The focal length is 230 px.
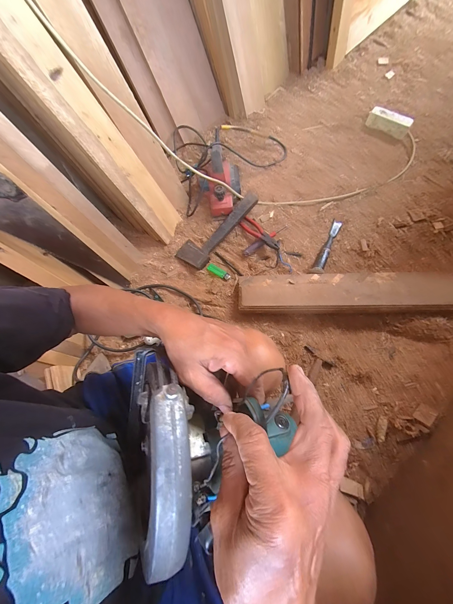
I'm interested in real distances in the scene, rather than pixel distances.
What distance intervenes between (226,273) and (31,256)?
516mm

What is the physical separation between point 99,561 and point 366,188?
1110 millimetres

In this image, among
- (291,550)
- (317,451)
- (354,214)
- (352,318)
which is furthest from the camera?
(354,214)

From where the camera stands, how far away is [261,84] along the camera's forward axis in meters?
1.052

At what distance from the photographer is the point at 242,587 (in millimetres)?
140

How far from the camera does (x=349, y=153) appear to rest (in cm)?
89.9

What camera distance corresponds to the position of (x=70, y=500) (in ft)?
0.779

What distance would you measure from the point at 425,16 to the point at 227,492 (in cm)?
219.5

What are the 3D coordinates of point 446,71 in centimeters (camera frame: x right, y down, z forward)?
(97.9, -102.7, 102.8)

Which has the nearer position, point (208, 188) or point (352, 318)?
point (352, 318)

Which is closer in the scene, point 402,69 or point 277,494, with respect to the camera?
point 277,494

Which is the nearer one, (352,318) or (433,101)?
(352,318)

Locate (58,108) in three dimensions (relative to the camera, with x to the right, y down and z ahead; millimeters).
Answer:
(-364, -419, 500)

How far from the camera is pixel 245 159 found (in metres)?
0.926

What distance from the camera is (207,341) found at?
0.796 feet

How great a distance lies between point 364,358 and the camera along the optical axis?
653mm

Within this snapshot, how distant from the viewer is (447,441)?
488mm

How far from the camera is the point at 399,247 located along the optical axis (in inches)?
29.94

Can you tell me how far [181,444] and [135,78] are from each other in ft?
3.427

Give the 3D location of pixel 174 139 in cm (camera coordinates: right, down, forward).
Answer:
(-21.4, -66.3, 94.1)

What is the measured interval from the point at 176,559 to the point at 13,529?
0.133 metres

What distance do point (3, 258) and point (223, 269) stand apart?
55.3 centimetres

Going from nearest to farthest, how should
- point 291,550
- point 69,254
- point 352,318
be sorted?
1. point 291,550
2. point 69,254
3. point 352,318
